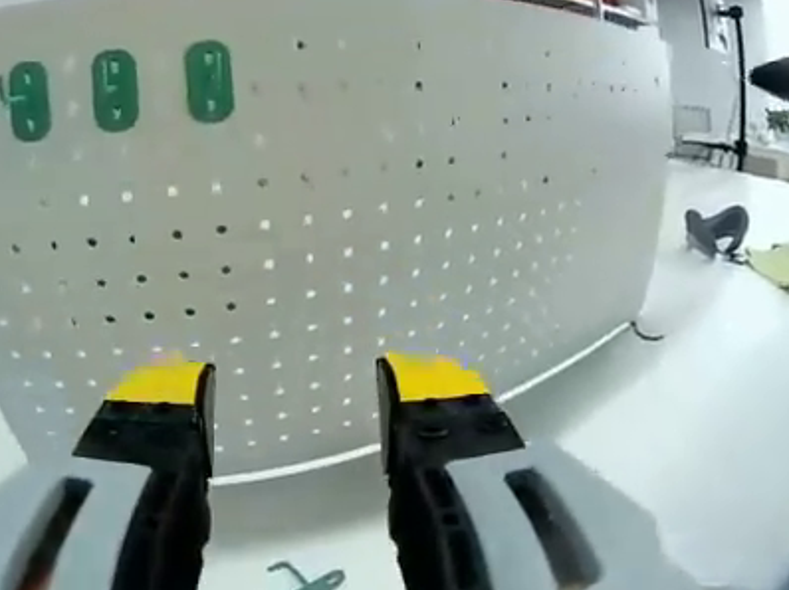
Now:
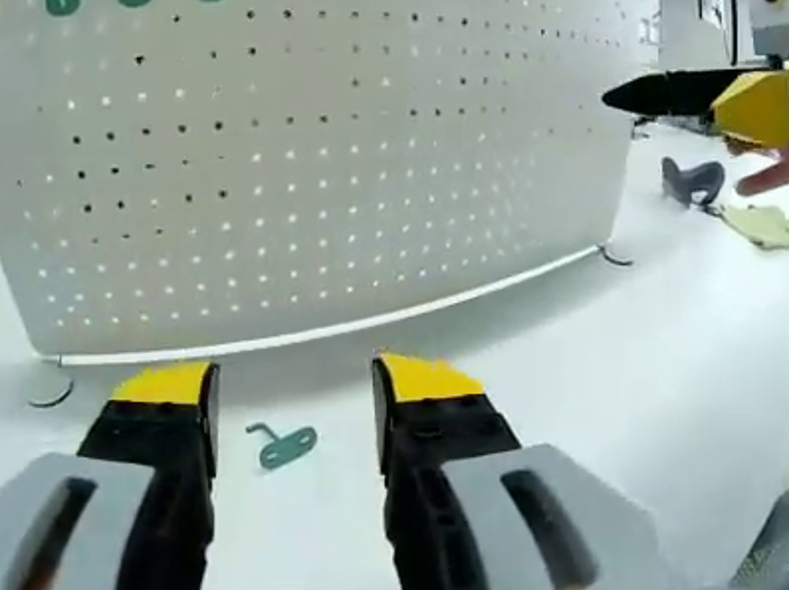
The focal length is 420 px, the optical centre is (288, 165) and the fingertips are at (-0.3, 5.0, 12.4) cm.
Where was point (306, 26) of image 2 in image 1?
[312, 140]
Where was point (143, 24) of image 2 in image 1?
[130, 151]
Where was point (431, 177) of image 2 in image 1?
[454, 270]
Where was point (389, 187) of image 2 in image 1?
[413, 284]
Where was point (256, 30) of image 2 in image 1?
[263, 154]
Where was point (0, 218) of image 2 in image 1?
out of view
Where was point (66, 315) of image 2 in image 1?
[56, 426]
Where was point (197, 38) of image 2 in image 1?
[194, 167]
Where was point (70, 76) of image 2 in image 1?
[47, 212]
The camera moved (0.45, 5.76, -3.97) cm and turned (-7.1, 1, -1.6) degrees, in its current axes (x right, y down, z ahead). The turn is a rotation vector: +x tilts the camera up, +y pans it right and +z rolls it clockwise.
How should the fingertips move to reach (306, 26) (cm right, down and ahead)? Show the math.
In image 1: (312, 140)
Lens distortion: too large to triangulate
Estimated depth ≈ 28.7 cm
Right of the camera ≈ 1.3 cm
Down from the camera ≈ -9.9 cm
From the fingertips = (right, down, depth) - fingertips = (1.3, -9.9, 28.7) - (-0.3, 5.0, 12.4) = (1.6, -14.9, 16.3) cm
Between the fingers? no
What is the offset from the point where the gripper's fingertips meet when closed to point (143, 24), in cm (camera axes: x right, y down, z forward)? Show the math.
In image 1: (130, 151)
Lens distortion: too large to triangulate
Estimated depth ≈ 25.9 cm
Right of the camera ≈ -9.7 cm
Down from the camera ≈ -9.5 cm
From the fingertips = (right, down, depth) - fingertips = (-9.7, -9.5, 25.9) - (-0.3, 5.0, 12.4) = (-9.4, -14.5, 13.5) cm
Between the fingers? no
